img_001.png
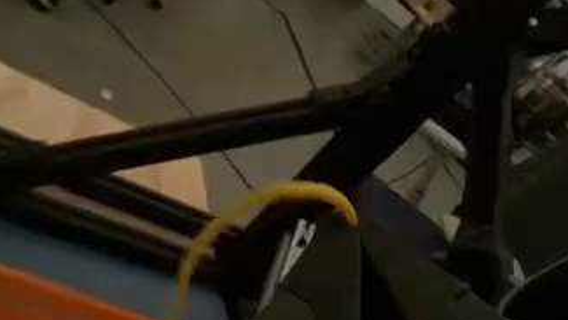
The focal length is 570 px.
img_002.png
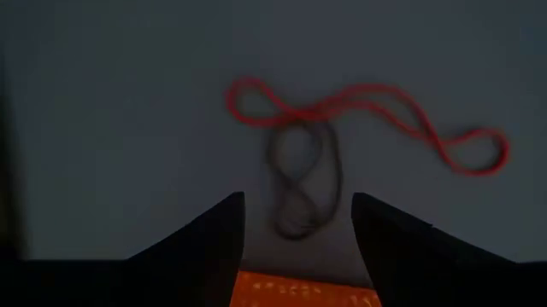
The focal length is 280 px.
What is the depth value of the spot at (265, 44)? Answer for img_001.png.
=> around 3.92 m
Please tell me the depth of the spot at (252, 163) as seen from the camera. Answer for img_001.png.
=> around 2.53 m
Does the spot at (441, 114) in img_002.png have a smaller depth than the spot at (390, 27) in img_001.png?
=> yes
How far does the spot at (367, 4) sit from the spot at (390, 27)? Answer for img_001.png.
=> around 0.33 m
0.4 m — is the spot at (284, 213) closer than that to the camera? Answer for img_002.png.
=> yes
